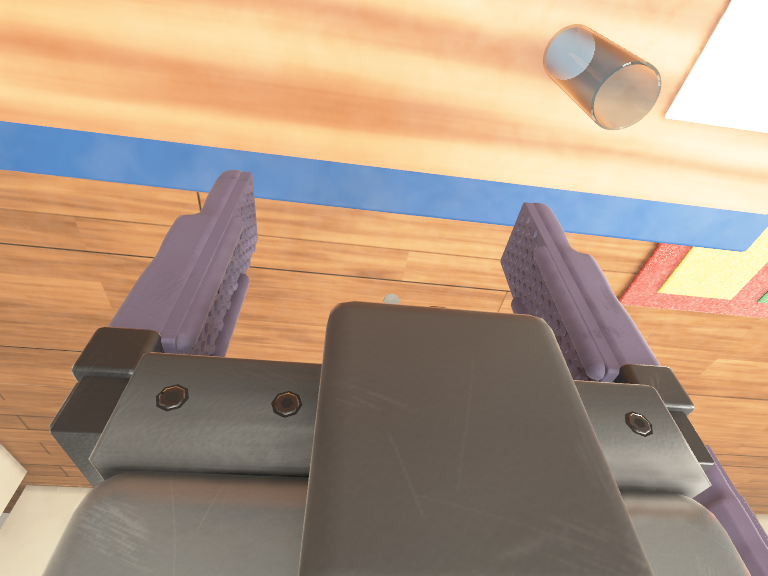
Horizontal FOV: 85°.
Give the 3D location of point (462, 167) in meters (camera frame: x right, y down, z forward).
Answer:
(0.066, -0.101, 0.352)

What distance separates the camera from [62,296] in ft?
4.757

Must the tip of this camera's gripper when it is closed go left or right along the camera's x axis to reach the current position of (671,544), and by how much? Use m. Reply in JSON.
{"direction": "right", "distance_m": 0.039}

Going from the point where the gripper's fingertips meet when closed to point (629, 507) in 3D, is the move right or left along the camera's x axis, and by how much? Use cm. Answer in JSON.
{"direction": "right", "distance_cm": 3.5}

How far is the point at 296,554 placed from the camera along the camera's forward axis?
52 millimetres

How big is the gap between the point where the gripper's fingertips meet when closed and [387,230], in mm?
1140

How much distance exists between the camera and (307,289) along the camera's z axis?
1445 mm

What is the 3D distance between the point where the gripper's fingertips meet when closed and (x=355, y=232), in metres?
1.145

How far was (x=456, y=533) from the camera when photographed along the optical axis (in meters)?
0.037

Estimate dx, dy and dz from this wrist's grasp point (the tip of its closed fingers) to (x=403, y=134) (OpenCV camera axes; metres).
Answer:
(0.014, -0.096, 0.176)

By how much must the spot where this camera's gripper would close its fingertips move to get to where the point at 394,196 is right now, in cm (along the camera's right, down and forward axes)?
(0.8, -5.5, 21.3)

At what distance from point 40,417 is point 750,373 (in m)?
3.195

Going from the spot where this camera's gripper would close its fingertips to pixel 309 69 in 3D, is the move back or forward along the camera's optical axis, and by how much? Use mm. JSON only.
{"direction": "forward", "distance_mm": 143}

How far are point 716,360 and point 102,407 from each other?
222.2 centimetres

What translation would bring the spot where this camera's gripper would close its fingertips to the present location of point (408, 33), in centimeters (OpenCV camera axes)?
(1.5, -14.7, 12.9)

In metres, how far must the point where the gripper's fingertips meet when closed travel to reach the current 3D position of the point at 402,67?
0.195

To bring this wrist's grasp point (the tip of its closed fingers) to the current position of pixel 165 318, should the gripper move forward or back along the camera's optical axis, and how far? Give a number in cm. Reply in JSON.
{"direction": "back", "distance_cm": 6.6}

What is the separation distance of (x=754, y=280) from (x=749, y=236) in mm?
1358

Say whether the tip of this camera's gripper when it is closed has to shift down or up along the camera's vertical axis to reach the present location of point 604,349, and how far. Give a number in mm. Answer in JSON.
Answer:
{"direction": "down", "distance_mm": 40}

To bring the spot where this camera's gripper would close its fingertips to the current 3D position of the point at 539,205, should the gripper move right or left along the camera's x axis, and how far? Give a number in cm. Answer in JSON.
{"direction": "right", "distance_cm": 5.4}
